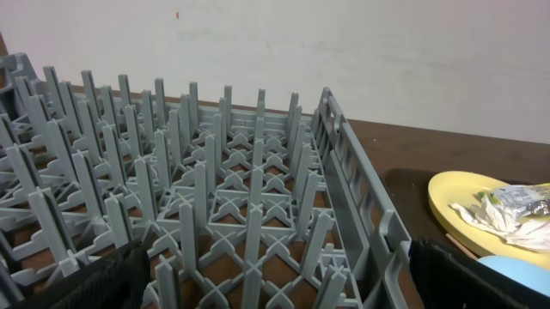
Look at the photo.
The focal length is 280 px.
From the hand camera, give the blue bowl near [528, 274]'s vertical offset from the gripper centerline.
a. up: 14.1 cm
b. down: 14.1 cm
b

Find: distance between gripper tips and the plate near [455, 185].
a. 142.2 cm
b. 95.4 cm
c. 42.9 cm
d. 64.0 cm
c

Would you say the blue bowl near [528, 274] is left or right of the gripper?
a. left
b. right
b

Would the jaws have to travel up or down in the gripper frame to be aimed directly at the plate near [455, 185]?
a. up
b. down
b

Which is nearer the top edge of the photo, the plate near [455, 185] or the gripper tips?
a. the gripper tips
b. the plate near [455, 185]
b

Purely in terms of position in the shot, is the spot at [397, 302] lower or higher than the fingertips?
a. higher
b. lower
b

